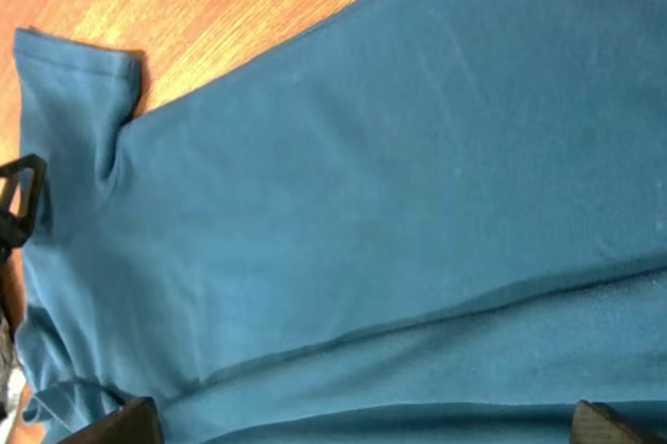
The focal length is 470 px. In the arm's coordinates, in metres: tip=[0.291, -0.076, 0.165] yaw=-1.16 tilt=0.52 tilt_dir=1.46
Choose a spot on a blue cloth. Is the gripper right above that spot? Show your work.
Blue cloth: pixel (477, 219)
Spot straight below the gripper: (524, 264)
Offset right in the picture ≈ -0.026 m
Offset up in the picture ≈ 0.023 m
Picture right, in the arm's axes = (cos(yaw), sin(yaw)) = (cos(-1.16), sin(-1.16)) = (0.399, -0.917)
Picture up, in the arm's axes = (-sin(yaw), cos(yaw)) = (0.917, 0.399)
Move = offset right * picture right + offset up * picture up = -0.026 * (0.399, -0.917) + 0.023 * (0.917, 0.399) = (0.011, 0.033) m
New position = tip + move = (0.291, -0.076) + (0.011, 0.033) = (0.302, -0.043) m
Distance to move = sqrt(0.011^2 + 0.033^2) = 0.035 m
Lined up (within 0.02 m)? 0.035 >= 0.02, so no
